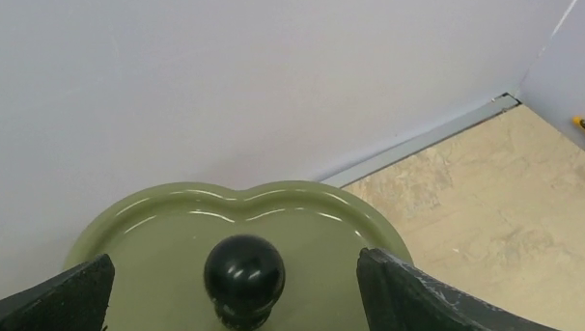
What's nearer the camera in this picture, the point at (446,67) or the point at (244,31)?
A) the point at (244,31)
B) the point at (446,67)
A) the point at (244,31)
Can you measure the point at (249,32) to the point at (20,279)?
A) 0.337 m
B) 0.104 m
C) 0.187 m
A) 0.337 m
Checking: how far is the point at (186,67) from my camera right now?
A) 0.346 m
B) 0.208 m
A) 0.346 m
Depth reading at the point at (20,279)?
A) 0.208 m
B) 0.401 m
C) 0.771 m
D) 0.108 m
B) 0.401 m
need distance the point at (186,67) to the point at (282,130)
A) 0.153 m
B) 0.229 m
A) 0.153 m
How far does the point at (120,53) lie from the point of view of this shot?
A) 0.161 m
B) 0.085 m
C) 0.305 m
C) 0.305 m
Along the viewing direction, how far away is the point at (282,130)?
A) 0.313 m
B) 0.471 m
B) 0.471 m
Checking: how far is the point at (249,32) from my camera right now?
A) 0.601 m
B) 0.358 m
B) 0.358 m
